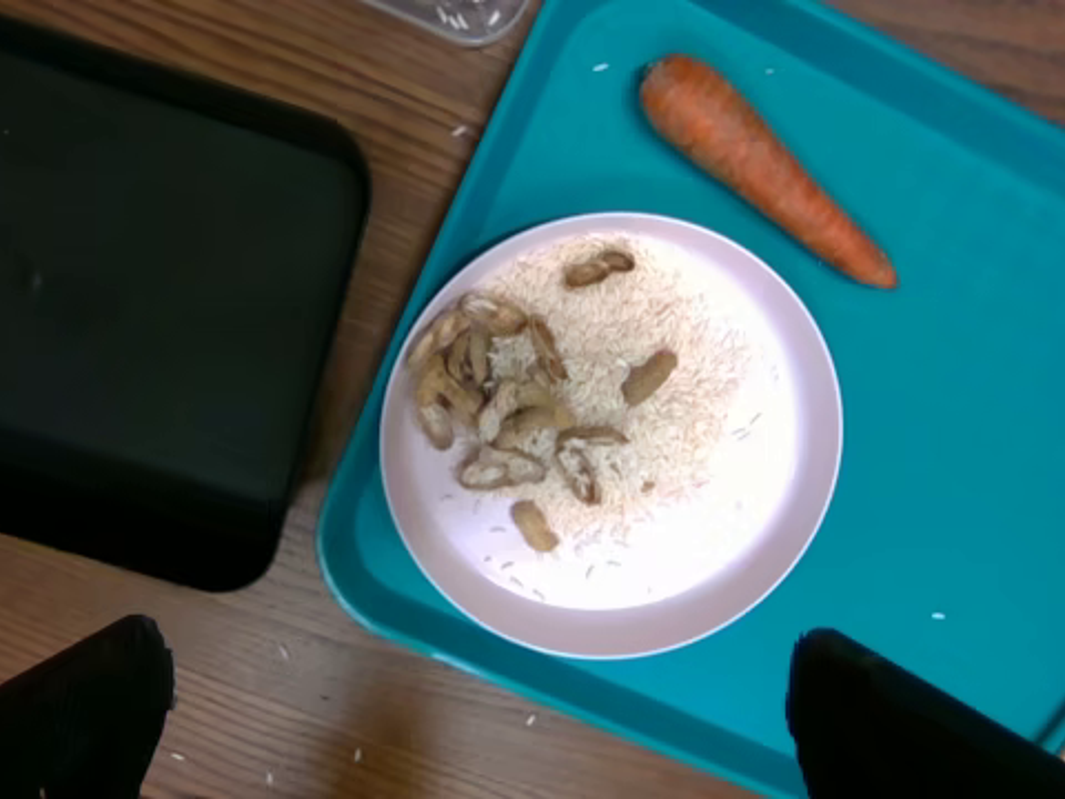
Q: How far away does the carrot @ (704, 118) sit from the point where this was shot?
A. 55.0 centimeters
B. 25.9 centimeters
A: B
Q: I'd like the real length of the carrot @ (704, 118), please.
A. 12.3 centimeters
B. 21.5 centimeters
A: A
